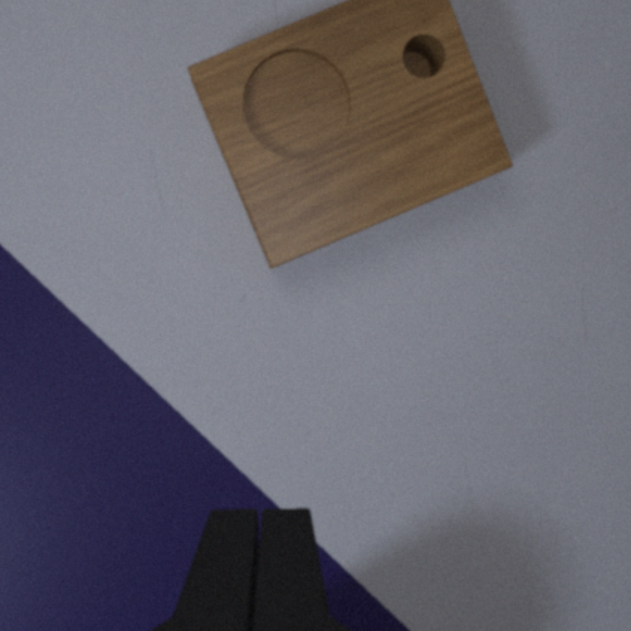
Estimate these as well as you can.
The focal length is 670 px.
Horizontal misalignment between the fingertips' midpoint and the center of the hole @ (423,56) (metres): 0.14
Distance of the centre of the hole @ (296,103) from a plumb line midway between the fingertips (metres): 0.11
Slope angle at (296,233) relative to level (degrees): 0
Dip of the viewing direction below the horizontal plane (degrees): 83
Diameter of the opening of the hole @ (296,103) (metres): 0.04
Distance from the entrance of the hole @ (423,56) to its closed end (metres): 0.02
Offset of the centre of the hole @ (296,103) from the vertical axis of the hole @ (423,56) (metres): 0.05
